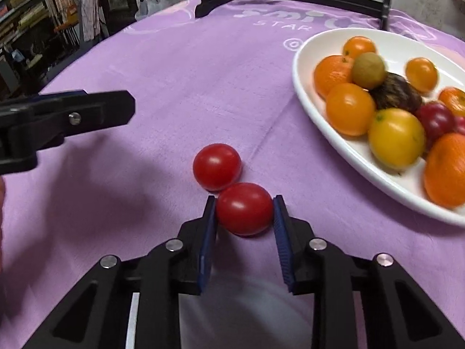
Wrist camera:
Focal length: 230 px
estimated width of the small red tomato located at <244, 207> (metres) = 0.029
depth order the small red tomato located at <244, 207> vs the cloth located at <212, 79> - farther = cloth
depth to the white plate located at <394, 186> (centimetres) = 9.2
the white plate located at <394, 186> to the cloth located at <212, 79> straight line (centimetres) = 18.8
